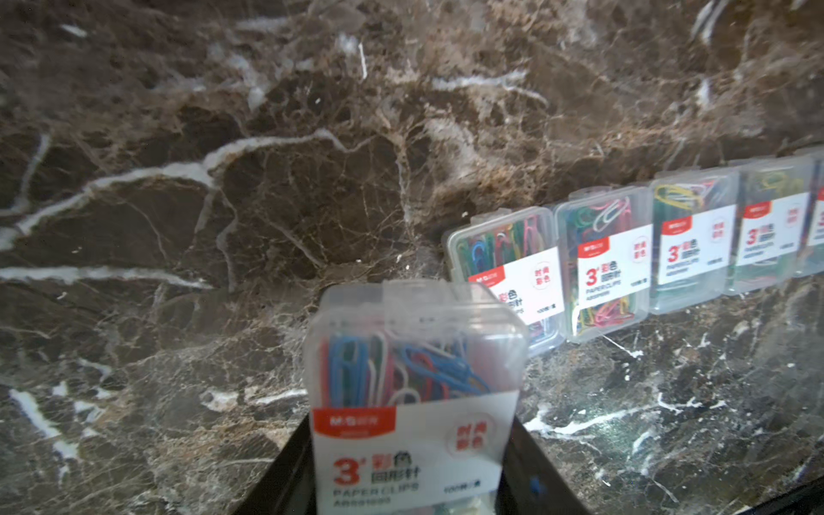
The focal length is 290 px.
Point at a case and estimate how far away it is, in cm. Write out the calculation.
Position in the image: (693, 195)
Opposite edges: (694, 169), (694, 304)
Apparent span = 304 − 169 = 135 px
Physical span ≈ 7.0 cm
Depth = focal length × physical span / apparent span = 290 × 7.0 / 135 = 15.0 cm
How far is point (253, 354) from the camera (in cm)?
14.2
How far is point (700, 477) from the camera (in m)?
0.242
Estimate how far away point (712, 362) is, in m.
0.214
